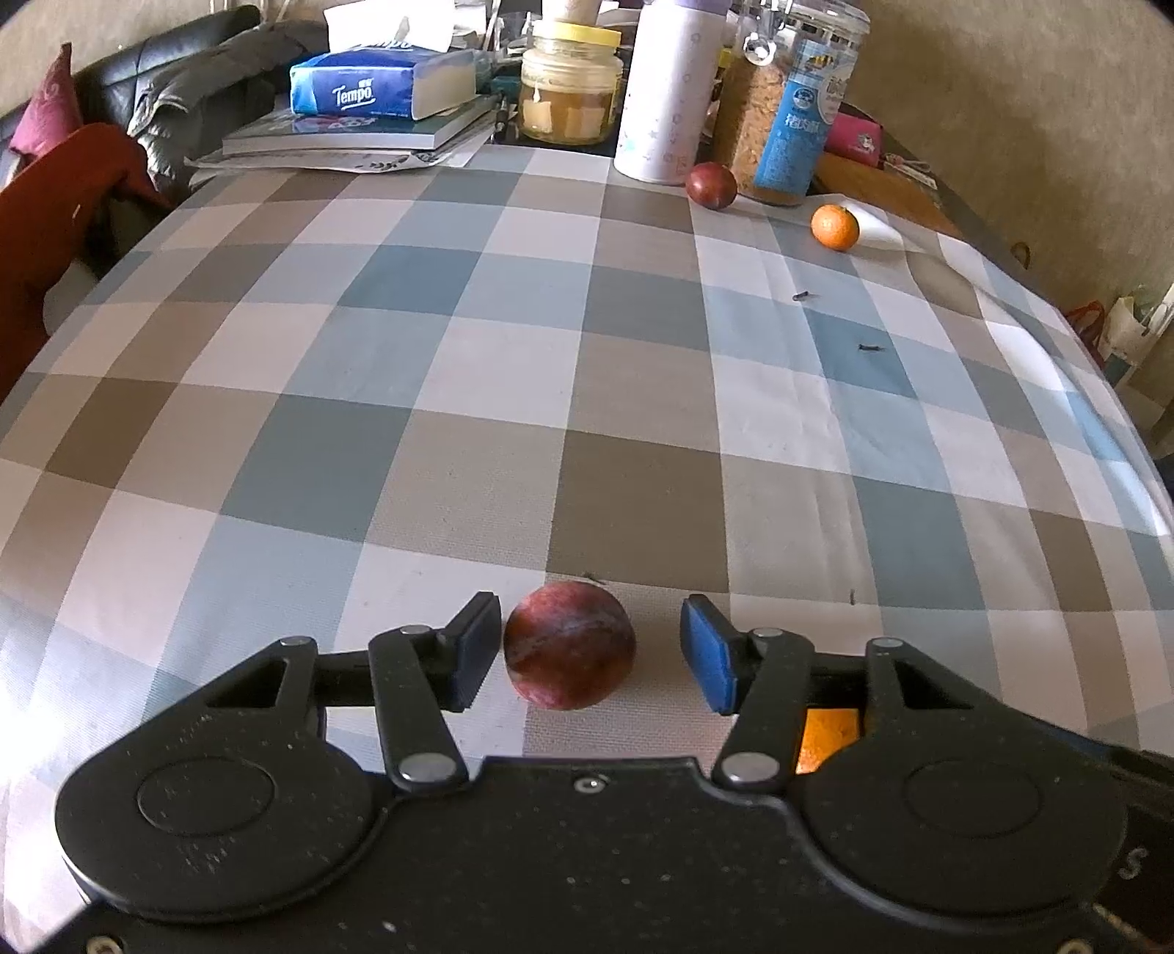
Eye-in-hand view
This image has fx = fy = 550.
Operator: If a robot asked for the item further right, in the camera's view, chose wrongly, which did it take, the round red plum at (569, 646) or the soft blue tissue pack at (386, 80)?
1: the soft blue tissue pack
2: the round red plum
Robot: 1: the soft blue tissue pack
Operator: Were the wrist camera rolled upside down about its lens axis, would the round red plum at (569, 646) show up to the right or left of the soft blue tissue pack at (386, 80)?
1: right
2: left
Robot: 2: left
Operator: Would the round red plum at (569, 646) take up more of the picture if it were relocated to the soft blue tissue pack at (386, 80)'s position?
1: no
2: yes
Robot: 1: no
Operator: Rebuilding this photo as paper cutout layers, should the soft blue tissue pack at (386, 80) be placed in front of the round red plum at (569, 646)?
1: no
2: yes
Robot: 1: no
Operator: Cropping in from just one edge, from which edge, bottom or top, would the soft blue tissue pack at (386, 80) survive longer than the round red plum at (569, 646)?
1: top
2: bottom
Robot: 2: bottom
